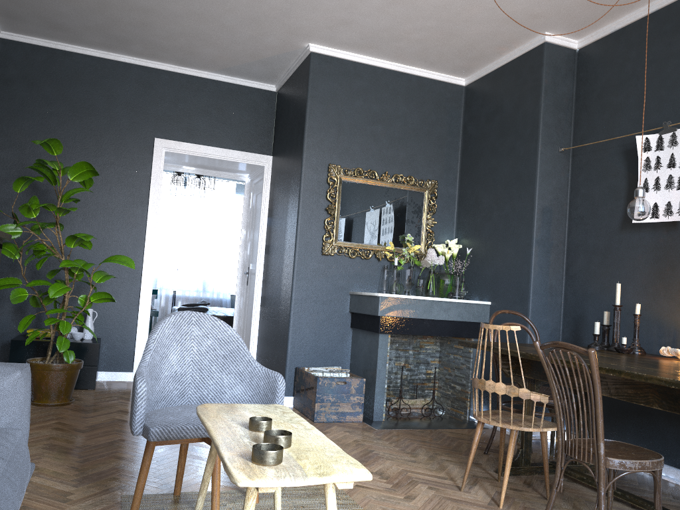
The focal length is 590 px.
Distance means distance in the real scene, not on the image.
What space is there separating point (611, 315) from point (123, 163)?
4.32 meters

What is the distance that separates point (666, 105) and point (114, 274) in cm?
460

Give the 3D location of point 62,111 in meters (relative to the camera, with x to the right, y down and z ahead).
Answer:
(-2.49, -1.37, 5.30)

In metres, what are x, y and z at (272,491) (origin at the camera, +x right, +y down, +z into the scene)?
(-0.14, 0.48, 1.25)

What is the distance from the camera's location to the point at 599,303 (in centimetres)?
409

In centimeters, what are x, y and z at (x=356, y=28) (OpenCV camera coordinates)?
(13, -183, 455)

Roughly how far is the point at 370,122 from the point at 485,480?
3128 mm

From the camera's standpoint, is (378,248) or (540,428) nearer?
(540,428)

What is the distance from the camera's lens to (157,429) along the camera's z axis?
2.15 m

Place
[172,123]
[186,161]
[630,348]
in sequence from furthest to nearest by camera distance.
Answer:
[186,161], [172,123], [630,348]

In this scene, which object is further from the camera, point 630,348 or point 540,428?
point 630,348

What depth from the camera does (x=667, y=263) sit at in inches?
142

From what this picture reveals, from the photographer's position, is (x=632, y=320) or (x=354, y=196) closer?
(x=632, y=320)

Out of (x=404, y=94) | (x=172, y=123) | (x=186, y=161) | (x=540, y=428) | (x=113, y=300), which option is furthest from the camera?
(x=186, y=161)

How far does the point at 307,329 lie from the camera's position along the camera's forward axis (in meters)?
4.87

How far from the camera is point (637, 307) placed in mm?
3441

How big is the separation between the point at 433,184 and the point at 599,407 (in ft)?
10.9

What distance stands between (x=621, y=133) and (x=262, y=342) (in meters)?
3.51

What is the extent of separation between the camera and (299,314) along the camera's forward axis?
15.9 feet

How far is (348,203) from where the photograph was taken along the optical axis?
5000 mm

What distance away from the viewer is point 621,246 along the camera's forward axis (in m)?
3.96

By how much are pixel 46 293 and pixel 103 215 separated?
1.31m

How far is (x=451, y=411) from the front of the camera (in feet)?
16.3
